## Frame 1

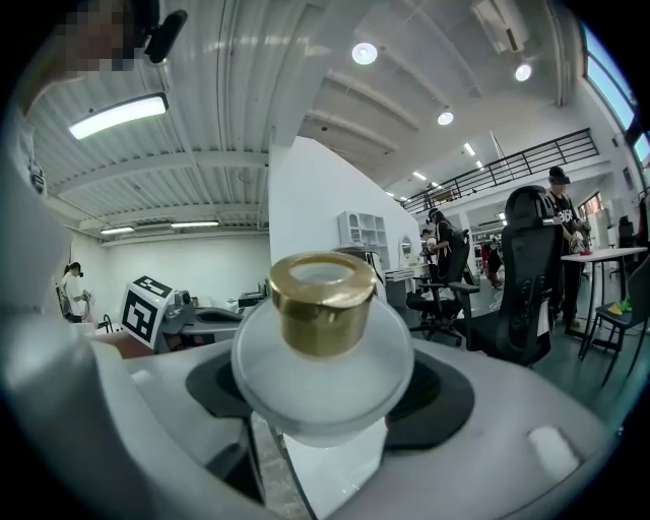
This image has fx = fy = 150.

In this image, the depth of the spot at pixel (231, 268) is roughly 397 cm.
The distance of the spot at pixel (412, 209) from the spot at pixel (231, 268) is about 683 cm.
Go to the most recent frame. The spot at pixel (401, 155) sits 507 cm from the camera.
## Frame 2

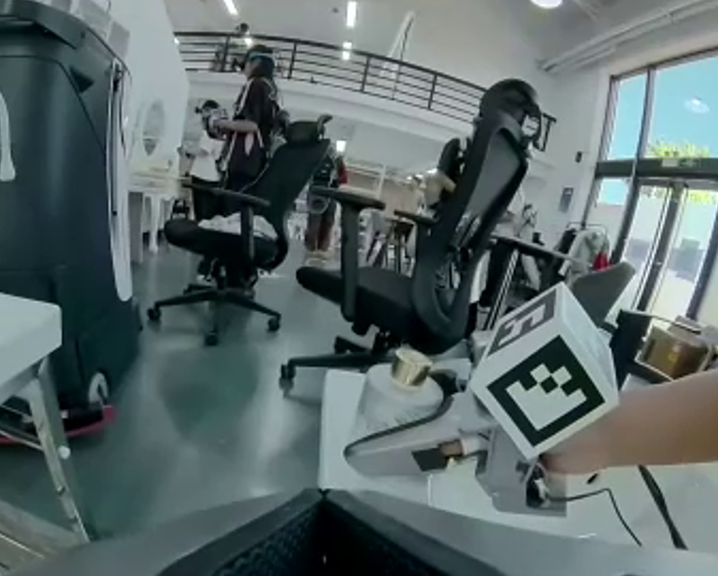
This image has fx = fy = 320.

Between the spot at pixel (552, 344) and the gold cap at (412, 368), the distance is 11 cm.
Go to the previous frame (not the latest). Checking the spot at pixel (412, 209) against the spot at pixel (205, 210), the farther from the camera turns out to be the spot at pixel (412, 209).
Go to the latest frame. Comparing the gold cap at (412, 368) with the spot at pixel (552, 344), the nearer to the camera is the spot at pixel (552, 344).
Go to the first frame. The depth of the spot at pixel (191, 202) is 249 cm.
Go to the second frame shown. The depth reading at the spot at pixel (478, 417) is 20 cm.
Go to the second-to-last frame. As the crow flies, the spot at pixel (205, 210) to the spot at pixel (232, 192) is 85 cm.
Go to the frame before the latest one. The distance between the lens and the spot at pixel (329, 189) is 257 cm.
